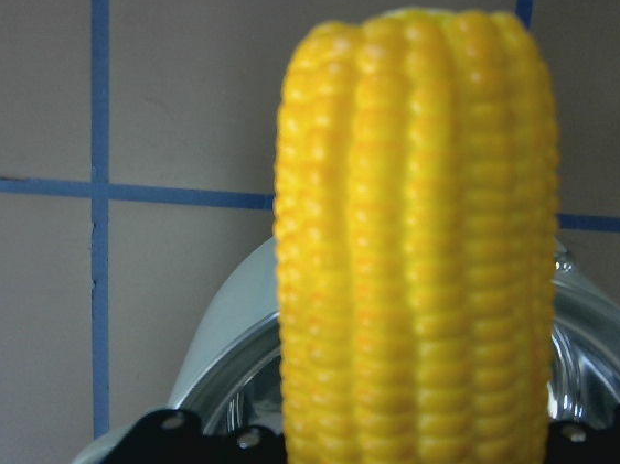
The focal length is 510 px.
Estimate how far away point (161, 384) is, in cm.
33.3
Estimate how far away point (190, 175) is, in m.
0.308
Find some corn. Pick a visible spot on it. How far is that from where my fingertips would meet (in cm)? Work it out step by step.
Where the fingertips would meet: pixel (393, 384), depth ≈ 16.0 cm
Corn: pixel (415, 165), depth ≈ 7.9 cm
Ahead = object depth − fingertip depth = 7.9 − 16.0 = -8.1 cm
Right of the fingertips ≈ -0.3 cm
Down from the fingertips ≈ -6.4 cm
Distance = √(ahead² + right² + down²) = √((-8.1)² + (-0.3)² + (-6.4)²) = 10.3 cm
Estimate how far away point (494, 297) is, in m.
0.083
